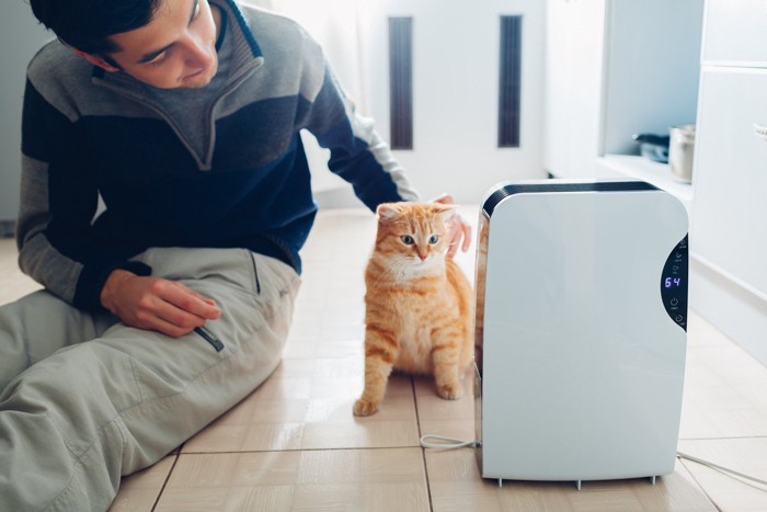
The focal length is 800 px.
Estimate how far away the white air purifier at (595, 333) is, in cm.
100.8
